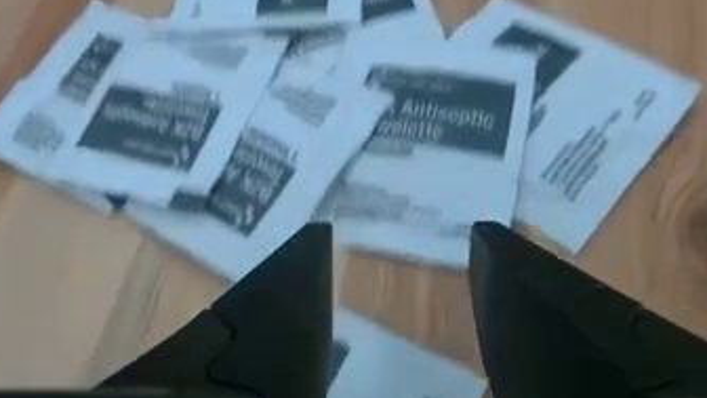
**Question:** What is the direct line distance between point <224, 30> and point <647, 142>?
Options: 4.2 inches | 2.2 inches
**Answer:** 4.2 inches

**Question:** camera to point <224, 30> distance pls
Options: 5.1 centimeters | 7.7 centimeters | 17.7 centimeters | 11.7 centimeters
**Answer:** 17.7 centimeters

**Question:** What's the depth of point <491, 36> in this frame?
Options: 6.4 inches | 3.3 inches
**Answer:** 6.4 inches

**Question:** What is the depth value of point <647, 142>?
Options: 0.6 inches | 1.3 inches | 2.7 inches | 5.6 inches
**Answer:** 5.6 inches

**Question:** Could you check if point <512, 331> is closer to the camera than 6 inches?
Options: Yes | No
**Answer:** Yes

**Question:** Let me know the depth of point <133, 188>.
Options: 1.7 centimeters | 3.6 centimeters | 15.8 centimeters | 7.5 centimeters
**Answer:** 15.8 centimeters

